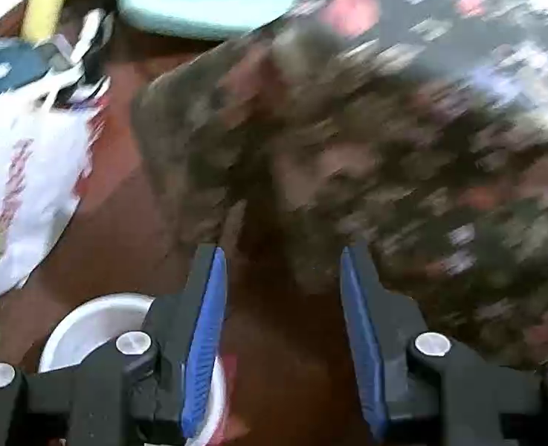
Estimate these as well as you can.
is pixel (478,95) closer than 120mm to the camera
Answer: no
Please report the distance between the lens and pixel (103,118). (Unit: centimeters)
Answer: That's 69cm.
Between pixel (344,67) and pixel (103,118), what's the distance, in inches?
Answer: Straight line: 23in.
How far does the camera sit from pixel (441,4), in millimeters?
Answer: The depth is 224mm.
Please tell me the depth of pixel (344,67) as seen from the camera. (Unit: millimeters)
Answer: Approximately 208mm.
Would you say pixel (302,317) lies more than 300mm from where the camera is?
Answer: yes
